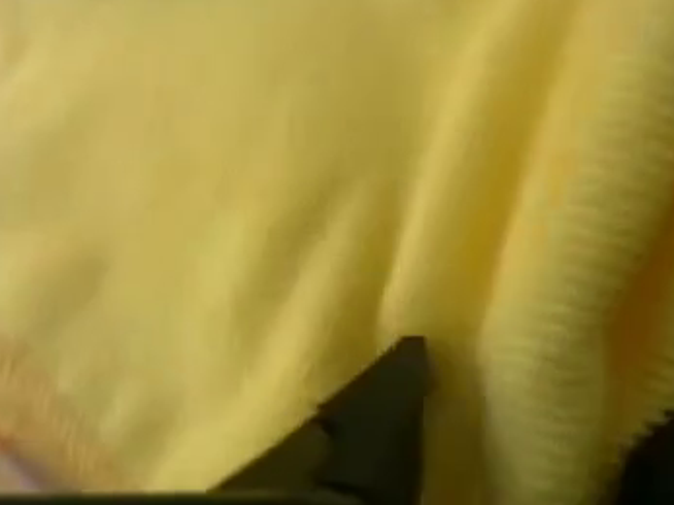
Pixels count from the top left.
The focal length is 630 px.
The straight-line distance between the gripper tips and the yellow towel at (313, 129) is 62 millimetres.
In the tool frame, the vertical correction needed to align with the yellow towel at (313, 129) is 35 millimetres up.
